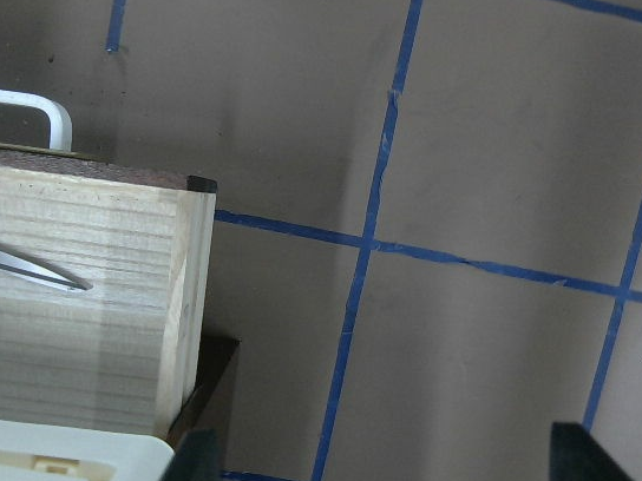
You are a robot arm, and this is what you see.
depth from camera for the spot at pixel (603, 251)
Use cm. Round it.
49 cm
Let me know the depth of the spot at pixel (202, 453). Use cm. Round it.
13 cm
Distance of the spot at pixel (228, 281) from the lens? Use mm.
495 mm
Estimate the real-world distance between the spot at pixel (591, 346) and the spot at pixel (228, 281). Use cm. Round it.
34 cm
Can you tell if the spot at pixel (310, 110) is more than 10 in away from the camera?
Yes
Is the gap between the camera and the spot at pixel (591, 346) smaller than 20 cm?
No
